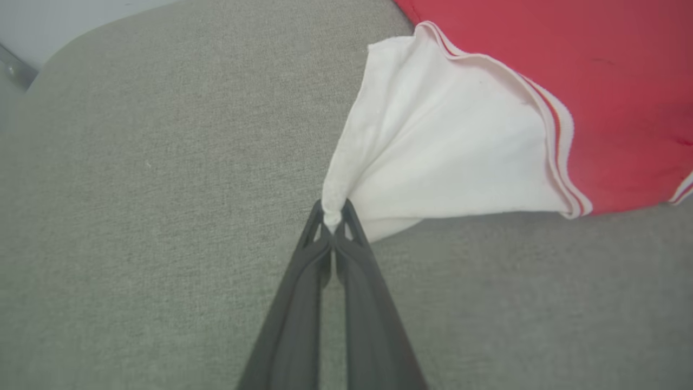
the point at (149, 130) vs the point at (125, 24) nearer	the point at (149, 130)
more remote of the point at (497, 350) and the point at (535, 111)	the point at (535, 111)
the point at (75, 245) z distance from camera	17.1 centimetres
